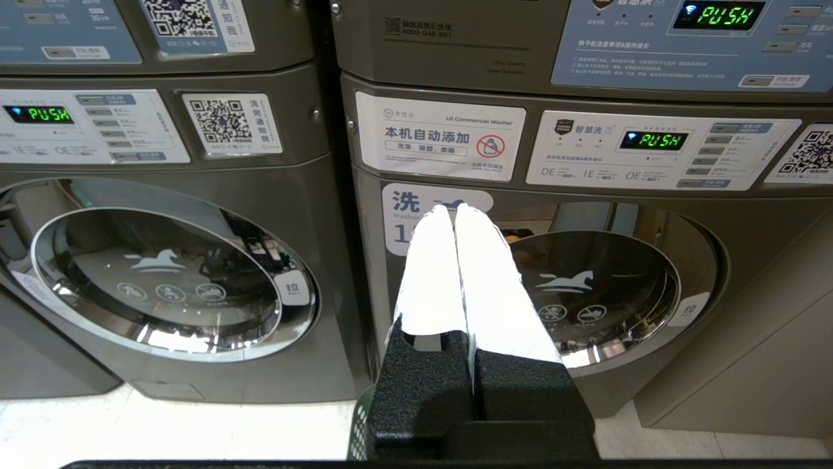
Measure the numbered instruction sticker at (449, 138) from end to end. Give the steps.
Actual size ≈ 18.9 cm
Edges: (359, 130), (517, 145)
Size in pixels = √((517 − 359)² + (145 − 130)²) = 159 px
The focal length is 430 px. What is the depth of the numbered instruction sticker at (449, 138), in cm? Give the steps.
Distance = focal length × actual size / size in pixels = 430 × 18.9 / 159 = 51.1 cm
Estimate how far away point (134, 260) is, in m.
0.74
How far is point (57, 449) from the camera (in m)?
1.13
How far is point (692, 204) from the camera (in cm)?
56.1
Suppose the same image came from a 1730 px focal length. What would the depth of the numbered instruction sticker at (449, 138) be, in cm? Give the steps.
Distance = focal length × actual size / size in pixels = 1730 × 18.9 / 159 = 205.6 cm
